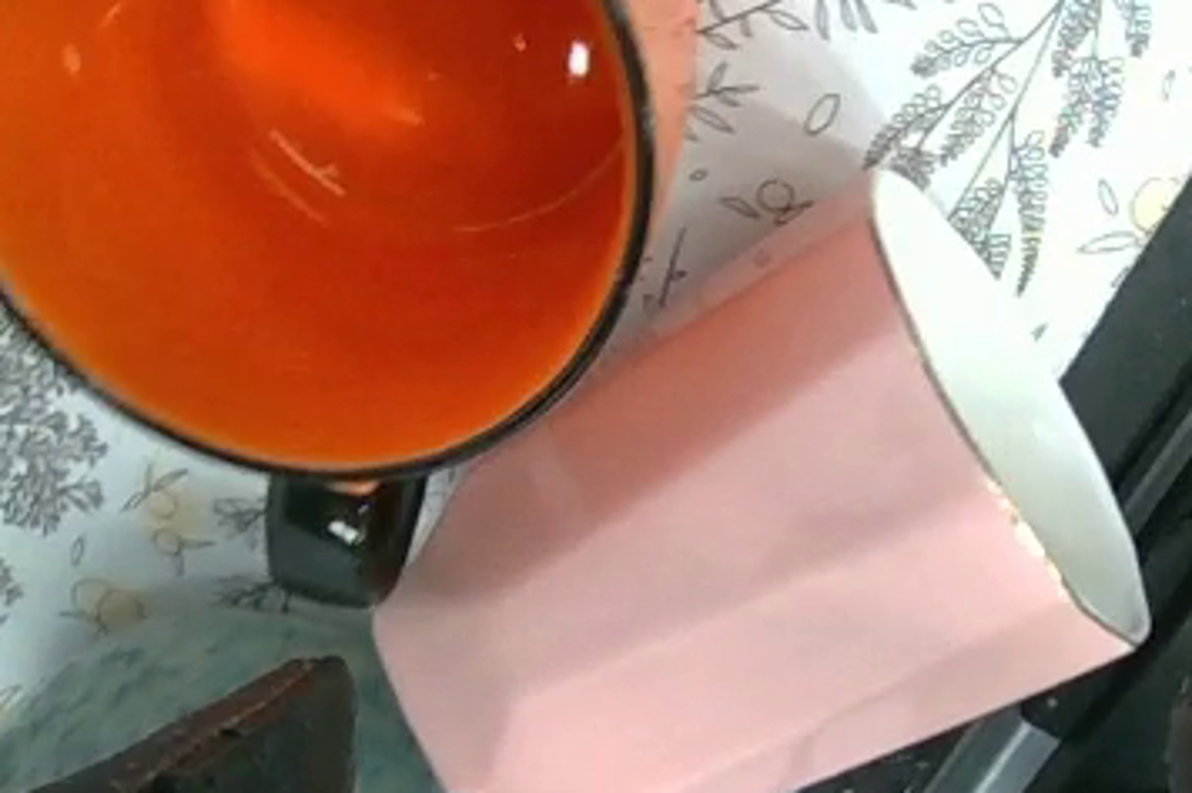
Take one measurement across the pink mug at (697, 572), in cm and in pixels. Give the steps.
Actual size: about 12.6 cm
Edge pixels: (414, 722), (1057, 384)
Apparent size = sqrt((1057 - 414)^2 + (722 - 384)^2) = 726 px
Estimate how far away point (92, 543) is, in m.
0.297
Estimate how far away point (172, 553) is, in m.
0.296
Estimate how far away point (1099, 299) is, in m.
0.261
